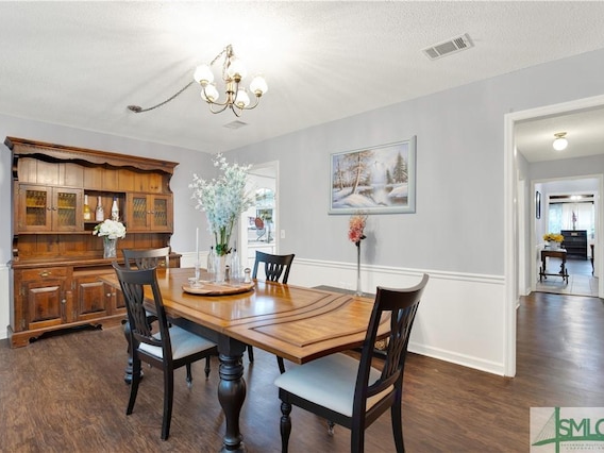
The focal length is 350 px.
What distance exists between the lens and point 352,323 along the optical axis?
5.15 ft

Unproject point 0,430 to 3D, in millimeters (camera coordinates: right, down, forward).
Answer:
(-1842, 1244, 2096)

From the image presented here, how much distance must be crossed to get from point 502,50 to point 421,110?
0.93 meters

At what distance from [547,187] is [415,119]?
8673 mm

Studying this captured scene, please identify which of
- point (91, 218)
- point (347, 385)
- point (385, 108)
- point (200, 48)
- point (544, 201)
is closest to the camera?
point (347, 385)

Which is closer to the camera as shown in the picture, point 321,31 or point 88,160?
point 321,31

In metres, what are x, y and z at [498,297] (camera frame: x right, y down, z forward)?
(1.64, 0.59, 2.91)

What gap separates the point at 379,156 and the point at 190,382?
2.77 m

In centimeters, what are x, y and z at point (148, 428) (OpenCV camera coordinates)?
(-95, 124, 212)

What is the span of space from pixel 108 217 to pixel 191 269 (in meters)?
1.97

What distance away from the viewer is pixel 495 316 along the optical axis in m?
2.93

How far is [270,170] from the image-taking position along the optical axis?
18.8 feet

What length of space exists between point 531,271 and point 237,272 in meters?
6.05

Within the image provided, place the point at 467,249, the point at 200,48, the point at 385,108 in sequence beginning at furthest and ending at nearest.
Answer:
1. the point at 385,108
2. the point at 467,249
3. the point at 200,48

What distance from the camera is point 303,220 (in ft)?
14.7

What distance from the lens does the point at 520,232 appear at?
5702mm

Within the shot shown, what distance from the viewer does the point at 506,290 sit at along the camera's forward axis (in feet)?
9.41

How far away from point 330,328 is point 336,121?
3090 mm

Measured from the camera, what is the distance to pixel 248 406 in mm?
2379

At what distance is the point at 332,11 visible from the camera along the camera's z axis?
6.61 ft

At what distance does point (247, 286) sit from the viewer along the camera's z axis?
2356 mm

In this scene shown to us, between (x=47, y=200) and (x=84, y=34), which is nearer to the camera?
(x=84, y=34)

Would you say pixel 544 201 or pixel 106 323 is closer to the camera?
pixel 106 323
